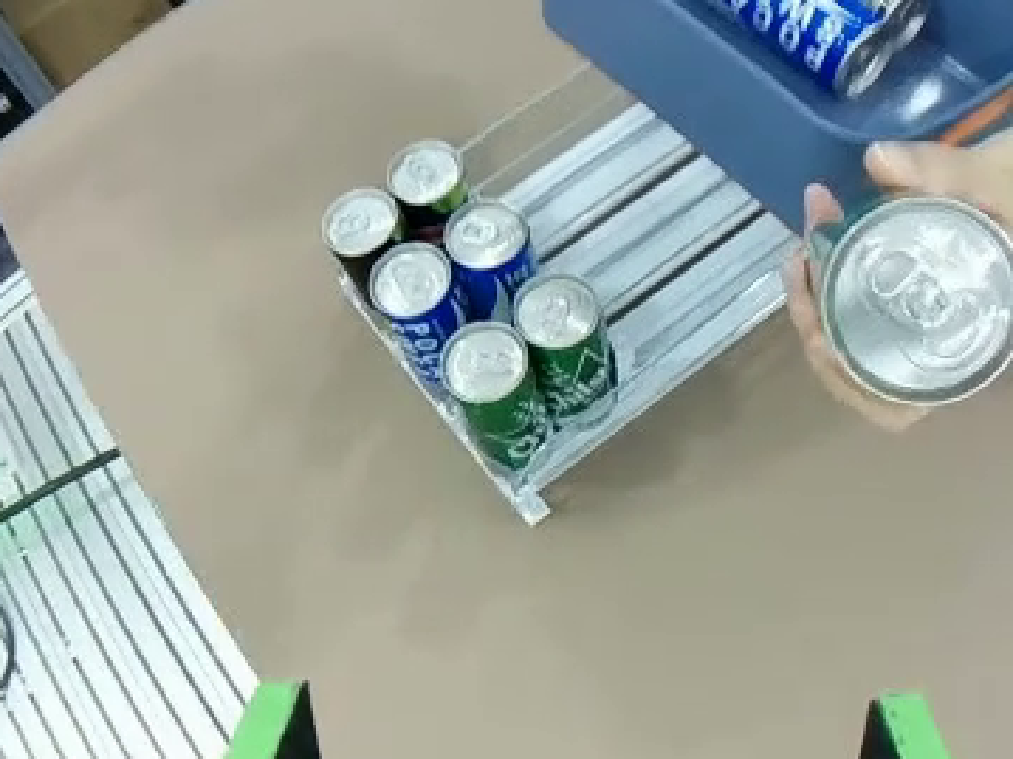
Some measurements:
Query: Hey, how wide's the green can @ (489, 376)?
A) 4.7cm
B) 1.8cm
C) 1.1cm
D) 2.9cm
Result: A
